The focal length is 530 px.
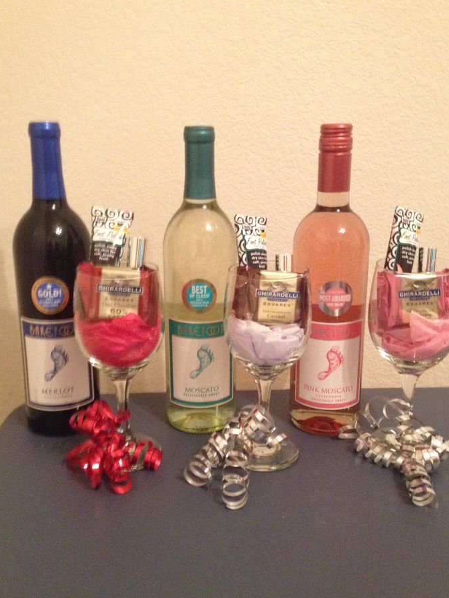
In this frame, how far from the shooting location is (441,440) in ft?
1.91

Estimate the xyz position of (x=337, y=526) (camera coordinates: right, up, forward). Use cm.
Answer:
(10, -20, 47)

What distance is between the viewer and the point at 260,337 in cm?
52

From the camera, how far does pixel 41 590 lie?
0.40 meters

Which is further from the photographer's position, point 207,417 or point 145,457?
point 207,417

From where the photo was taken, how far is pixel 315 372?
61cm

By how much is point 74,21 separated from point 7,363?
51cm

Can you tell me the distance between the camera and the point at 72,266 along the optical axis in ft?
1.93

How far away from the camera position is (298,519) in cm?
48

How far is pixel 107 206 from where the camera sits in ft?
2.51

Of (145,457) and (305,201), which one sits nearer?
(145,457)

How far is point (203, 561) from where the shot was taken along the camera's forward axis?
43 centimetres

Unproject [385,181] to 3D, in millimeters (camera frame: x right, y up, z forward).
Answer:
(230, 168, 763)

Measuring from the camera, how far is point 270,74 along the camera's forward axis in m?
0.73

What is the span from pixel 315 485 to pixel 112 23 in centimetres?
63

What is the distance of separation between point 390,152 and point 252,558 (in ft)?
1.87

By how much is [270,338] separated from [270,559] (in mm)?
197

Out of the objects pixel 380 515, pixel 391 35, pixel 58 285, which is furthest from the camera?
pixel 391 35

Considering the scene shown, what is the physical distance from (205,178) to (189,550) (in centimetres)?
36

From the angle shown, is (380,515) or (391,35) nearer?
(380,515)

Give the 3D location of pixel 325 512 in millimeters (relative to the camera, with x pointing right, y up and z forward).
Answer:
(95, -200, 494)

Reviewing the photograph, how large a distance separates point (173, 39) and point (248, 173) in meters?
0.20

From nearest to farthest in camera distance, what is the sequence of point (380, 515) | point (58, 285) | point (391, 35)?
point (380, 515)
point (58, 285)
point (391, 35)
